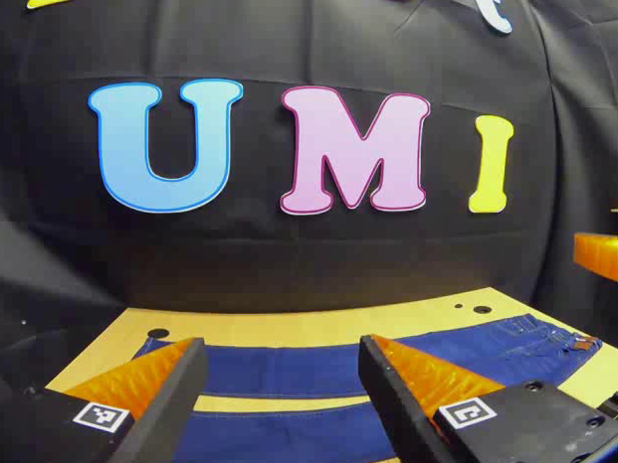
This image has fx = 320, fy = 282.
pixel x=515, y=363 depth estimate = 51.3cm
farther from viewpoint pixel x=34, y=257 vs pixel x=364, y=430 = pixel x=34, y=257
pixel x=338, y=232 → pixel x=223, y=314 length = 39.3cm
